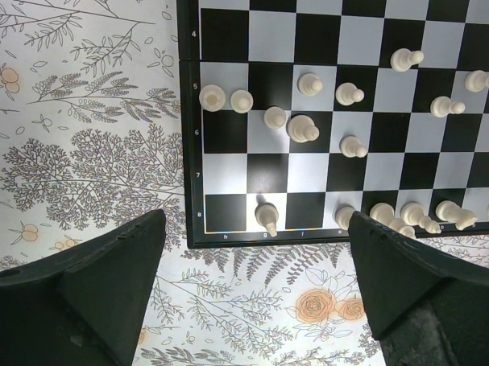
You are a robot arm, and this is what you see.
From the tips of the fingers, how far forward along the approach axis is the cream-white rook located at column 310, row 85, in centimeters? Estimated 10 cm.
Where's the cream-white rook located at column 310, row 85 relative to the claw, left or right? Confirmed: right.
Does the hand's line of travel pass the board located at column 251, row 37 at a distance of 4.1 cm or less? yes
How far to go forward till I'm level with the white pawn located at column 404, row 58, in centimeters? Roughly 12 cm ahead of the tips.
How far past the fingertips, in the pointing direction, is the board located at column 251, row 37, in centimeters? Still 13 cm.
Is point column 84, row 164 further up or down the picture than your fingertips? Point column 84, row 164 is further up in the picture.
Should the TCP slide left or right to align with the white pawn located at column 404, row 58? Pretty sure it's right.
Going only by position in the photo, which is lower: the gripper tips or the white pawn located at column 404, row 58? In the photo, the gripper tips appear lower than the white pawn located at column 404, row 58.
